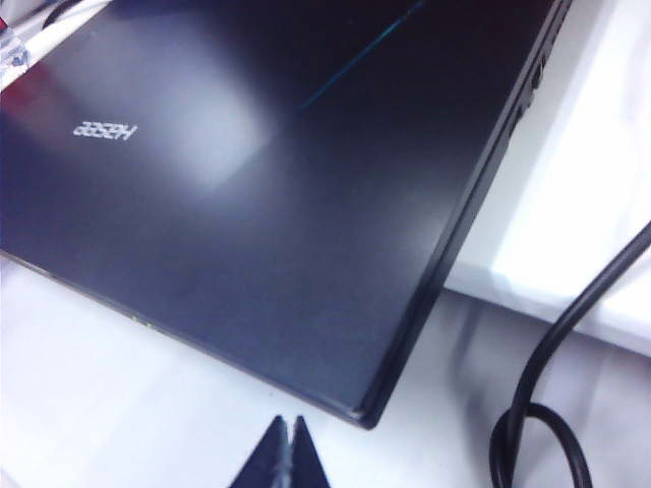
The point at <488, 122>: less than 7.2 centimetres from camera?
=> no
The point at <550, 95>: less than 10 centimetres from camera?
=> no
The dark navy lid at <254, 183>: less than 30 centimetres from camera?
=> yes
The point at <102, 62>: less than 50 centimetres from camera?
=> yes
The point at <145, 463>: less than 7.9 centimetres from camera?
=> no
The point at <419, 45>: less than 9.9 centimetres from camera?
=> no
